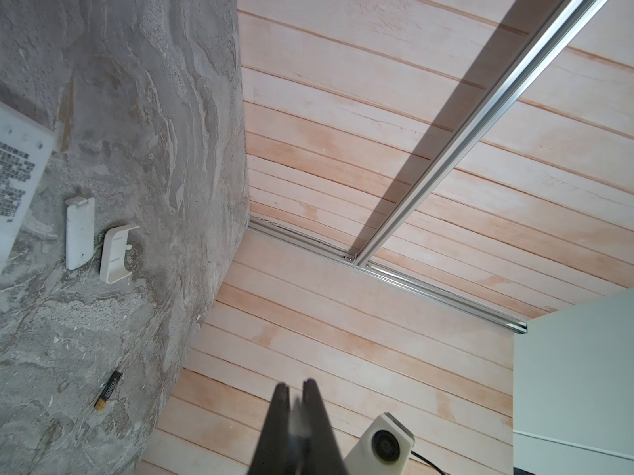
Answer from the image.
Prompt: I want to know how far the spot at (373,401) is from the camera. In m, please. Number only.
Response: 0.758

Prompt: What's the depth to the spot at (89,304) in m? Number only.
Response: 0.249

Prompt: does the camera sit more than 0.43 m from the spot at (283,310)
Response: Yes

